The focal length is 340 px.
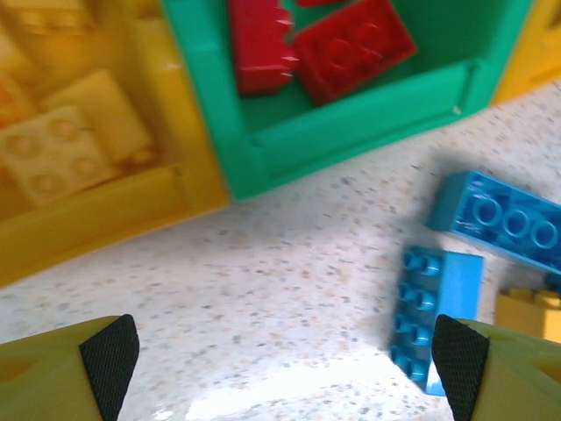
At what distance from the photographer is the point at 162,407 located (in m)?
0.166

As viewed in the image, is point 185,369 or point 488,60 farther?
point 185,369

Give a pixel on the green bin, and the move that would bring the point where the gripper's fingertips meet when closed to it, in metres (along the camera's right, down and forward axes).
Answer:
(351, 124), offset (0.026, -0.068, 0.041)

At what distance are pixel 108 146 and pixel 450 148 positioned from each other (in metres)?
0.170

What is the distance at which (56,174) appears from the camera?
0.429 feet

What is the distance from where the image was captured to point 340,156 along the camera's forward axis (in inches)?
5.53

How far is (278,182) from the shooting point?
5.40 inches

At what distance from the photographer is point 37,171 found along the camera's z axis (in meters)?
0.129

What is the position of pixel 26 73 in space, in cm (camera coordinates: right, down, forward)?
(-11.4, -6.1, 15.2)

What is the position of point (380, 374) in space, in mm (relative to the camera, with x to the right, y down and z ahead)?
(53, 86, 177)

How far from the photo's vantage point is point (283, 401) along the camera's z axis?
0.564 feet

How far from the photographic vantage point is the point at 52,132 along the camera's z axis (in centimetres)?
13.0

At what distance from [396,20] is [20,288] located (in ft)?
0.700

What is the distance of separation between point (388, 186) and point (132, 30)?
0.445 feet

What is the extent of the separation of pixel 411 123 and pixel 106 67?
141mm

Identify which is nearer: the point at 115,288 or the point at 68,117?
the point at 68,117

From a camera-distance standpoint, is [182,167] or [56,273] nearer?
[182,167]

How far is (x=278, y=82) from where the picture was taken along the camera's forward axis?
0.152 meters
